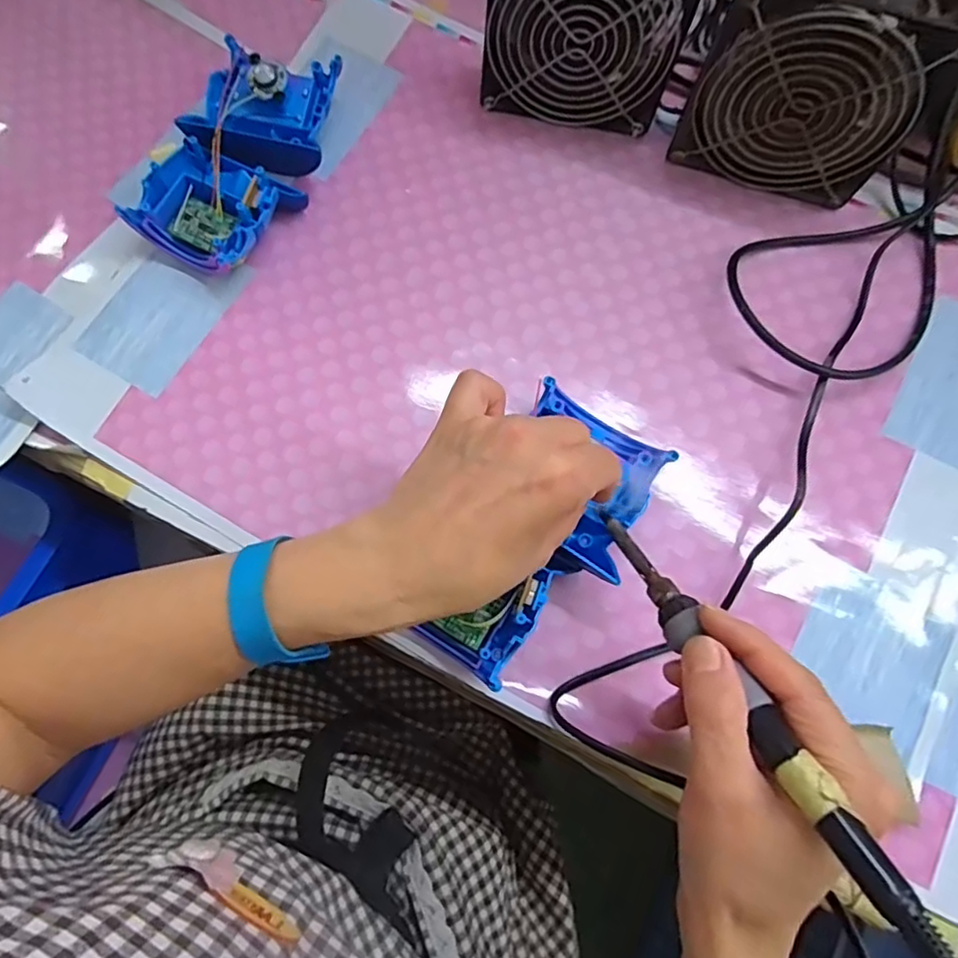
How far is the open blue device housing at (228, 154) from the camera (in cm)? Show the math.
Edges: (339, 54), (200, 270)
Real size: about 17.3 cm
Size in the image = sqrt((339 - 200)^2 + (270 - 54)^2) = 257 px
Focal length: about 600 px
Distance = focal length * real size / size in the image = 600 * 17.3 / 257 = 40.4 cm
